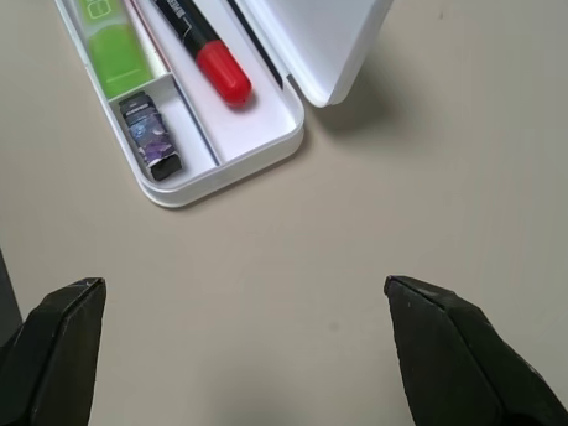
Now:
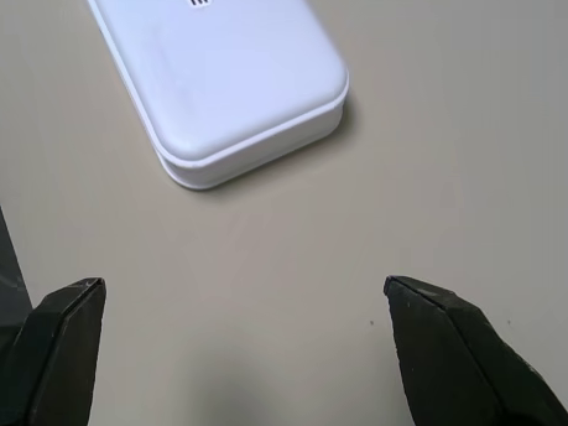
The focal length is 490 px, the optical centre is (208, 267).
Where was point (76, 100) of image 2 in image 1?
[67, 131]
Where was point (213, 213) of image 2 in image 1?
[192, 230]
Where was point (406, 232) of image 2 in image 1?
[369, 242]
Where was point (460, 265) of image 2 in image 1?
[420, 271]
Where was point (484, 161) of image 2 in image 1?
[440, 175]
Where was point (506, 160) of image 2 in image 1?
[461, 173]
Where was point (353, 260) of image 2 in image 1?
[320, 269]
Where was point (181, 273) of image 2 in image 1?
[162, 285]
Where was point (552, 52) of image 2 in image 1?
[501, 74]
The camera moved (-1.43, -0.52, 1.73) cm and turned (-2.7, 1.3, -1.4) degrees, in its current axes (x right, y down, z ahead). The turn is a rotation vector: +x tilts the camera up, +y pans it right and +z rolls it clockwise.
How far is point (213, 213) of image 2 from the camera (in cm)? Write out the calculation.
In image 1: (192, 230)
Lens distortion: small
Corrected for the turn = (192, 230) rotated by (2.7, -1.3, 1.4) degrees = (182, 206)
Parallax in x = 182 - 213 = -31 px
Pixels from centre = 182 - 208 = -26 px
Depth = (focal length * move right - pixels from centre * move ahead) / parallax = (490 * (-1.43) - (-26) * 1.73) / (-31) = (-700.7 - (-44.98)) / (-31) = -655.72 / (-31) = 21.2 cm
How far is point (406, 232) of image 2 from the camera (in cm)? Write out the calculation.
In image 1: (369, 242)
Lens distortion: small
Corrected for the turn = (369, 242) rotated by (2.7, -1.3, 1.4) degrees = (358, 223)
Parallax in x = 358 - 406 = -48 px
Pixels from centre = 358 - 208 = 150 px
Depth = (focal length * move right - pixels from centre * move ahead) / parallax = (490 * (-1.43) - 150 * 1.73) / (-48) = (-700.7 - 259.5) / (-48) = -960.2 / (-48) = 20.0 cm
